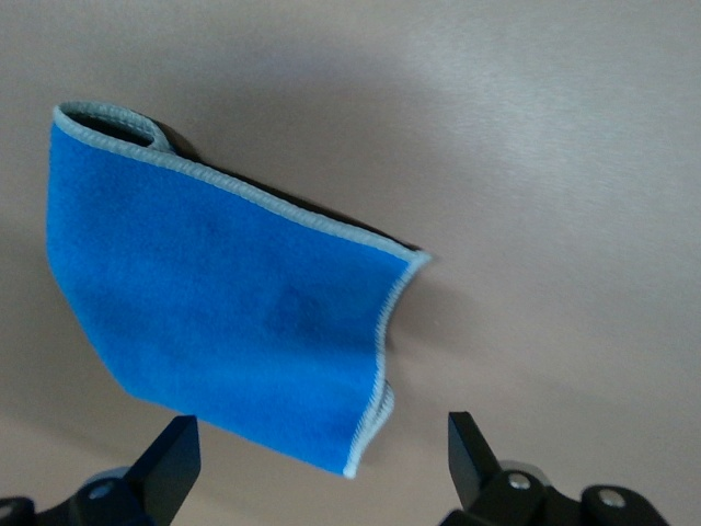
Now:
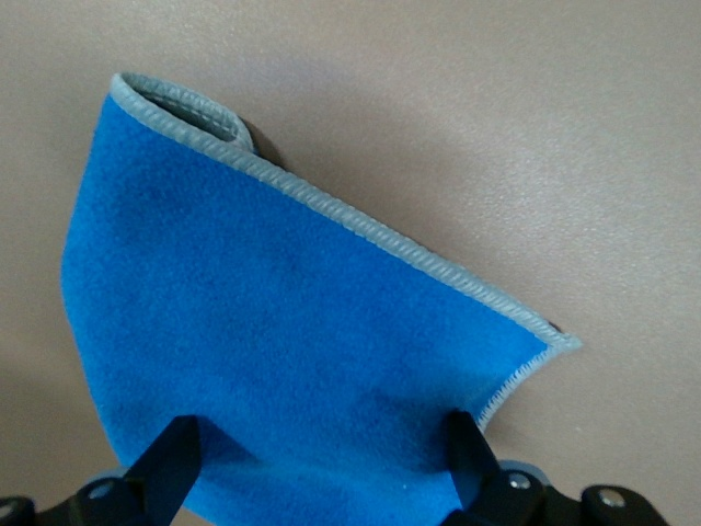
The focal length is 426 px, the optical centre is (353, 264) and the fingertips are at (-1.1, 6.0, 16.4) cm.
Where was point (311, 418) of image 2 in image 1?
[241, 334]
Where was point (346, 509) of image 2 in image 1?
[285, 396]
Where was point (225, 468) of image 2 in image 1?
[193, 379]
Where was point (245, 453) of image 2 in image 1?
[204, 366]
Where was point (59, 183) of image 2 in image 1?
[30, 185]
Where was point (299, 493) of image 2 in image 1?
[249, 388]
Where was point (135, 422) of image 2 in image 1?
[124, 356]
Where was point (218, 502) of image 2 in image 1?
[194, 402]
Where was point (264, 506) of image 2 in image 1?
[227, 403]
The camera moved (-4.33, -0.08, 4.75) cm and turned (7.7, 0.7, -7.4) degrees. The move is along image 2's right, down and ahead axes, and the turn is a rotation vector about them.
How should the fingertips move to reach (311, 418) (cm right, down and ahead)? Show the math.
Match in image 1: (241, 334)
Lens distortion: small
Corrected for the turn = (241, 334) rotated by (-7.7, -0.7, 7.4) degrees = (220, 379)
Parallax in x = 220 − 311 = -91 px
Pixels from centre = 220 − 353 = -133 px
Depth = (focal length × move right − pixels from centre × move ahead) ÷ parallax = (426 × (-4.33) − (-133) × 4.75) ÷ (-91) = (-1844.58 − (-631.75)) ÷ (-91) = -1212.83 ÷ (-91) = 13.3 cm
Right of the camera = (x − centre x) × depth ÷ focal length = (311 − 353) × 13.3 ÷ 426 = -1.3 cm
Down from the camera = (y − centre y) × depth ÷ focal length = (418 − 264) × 13.3 ÷ 426 = 4.8 cm
From the fingertips = (right, down, depth) − fingertips = (-1.3, 4.8, 13.3) − (-1.1, 6.0, 16.4) = (-0.2, -1.2, -3.1) cm
Would the fingertips close on that exact spot? maybe
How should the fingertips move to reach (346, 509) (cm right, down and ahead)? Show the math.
Match in image 1: (285, 396)
Lens distortion: small
Corrected for the turn = (285, 396) rotated by (-7.7, -0.7, 7.4) degrees = (255, 451)
Parallax in x = 255 − 346 = -91 px
Pixels from centre = 255 − 353 = -98 px
Depth = (focal length × move right − pixels from centre × move ahead) ÷ parallax = (426 × (-4.33) − (-98) × 4.75) ÷ (-91) = (-1844.58 − (-465.5)) ÷ (-91) = -1379.08 ÷ (-91) = 15.2 cm
Right of the camera = (x − centre x) × depth ÷ focal length = (346 − 353) × 15.2 ÷ 426 = -0.2 cm
Down from the camera = (y − centre y) × depth ÷ focal length = (509 − 264) × 15.2 ÷ 426 = 8.7 cm
From the fingertips = (right, down, depth) − fingertips = (-0.2, 8.7, 15.2) − (-1.1, 6.0, 16.4) = (0.9, 2.7, -1.2) cm
Would the fingertips close on that exact spot? no
